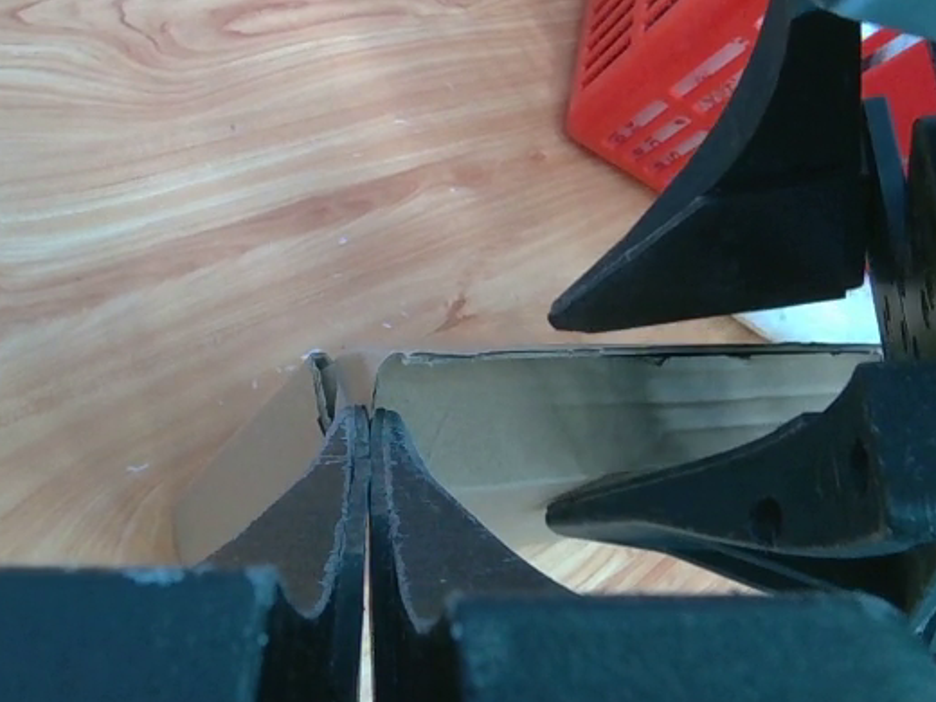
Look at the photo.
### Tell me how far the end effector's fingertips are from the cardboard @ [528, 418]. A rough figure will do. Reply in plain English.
Measured at the fingertips, my distance to the cardboard @ [528, 418] is 4 cm.

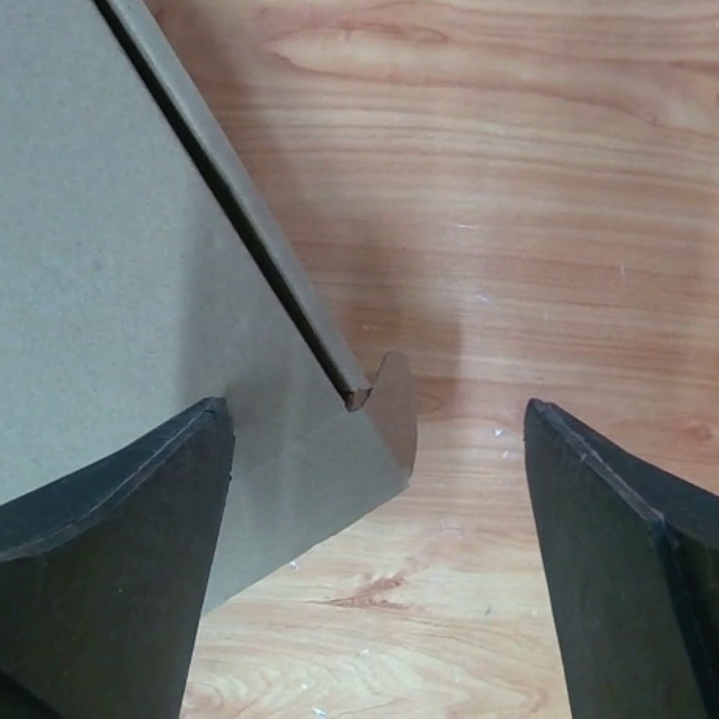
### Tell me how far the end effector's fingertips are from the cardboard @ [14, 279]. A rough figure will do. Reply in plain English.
Measured at the fingertips, my distance to the cardboard is 8 cm.

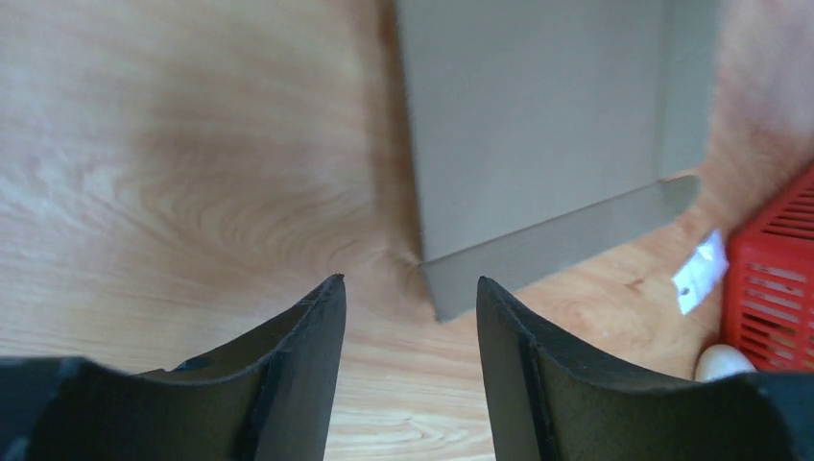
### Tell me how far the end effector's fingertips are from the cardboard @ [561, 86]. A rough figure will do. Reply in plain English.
Measured at the fingertips, my distance to the cardboard is 14 cm.

